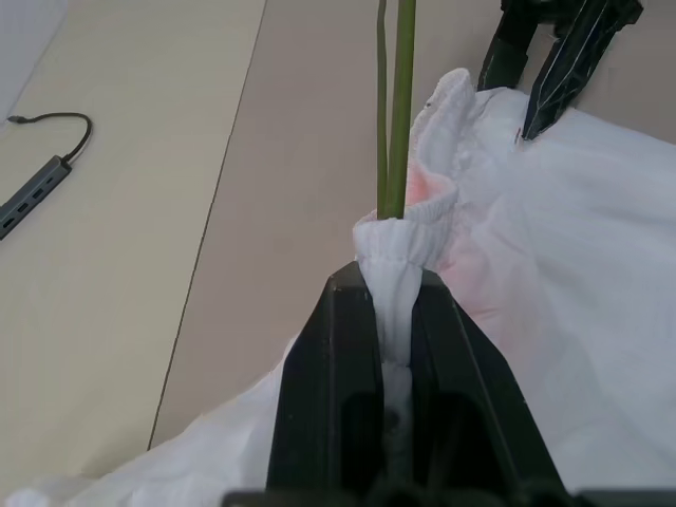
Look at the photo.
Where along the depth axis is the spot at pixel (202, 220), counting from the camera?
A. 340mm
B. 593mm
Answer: A
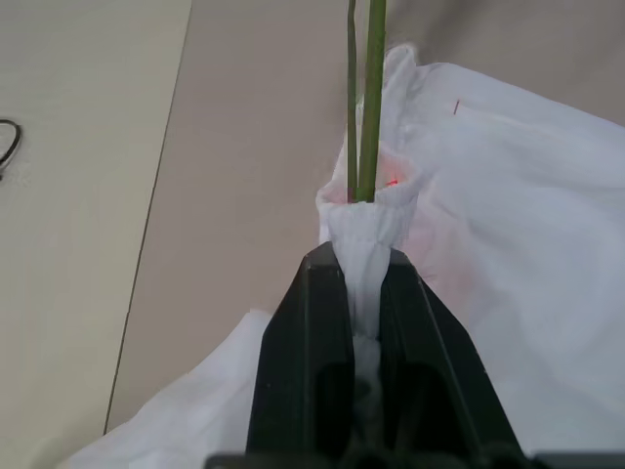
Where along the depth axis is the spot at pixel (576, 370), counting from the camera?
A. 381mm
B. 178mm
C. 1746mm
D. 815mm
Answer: B
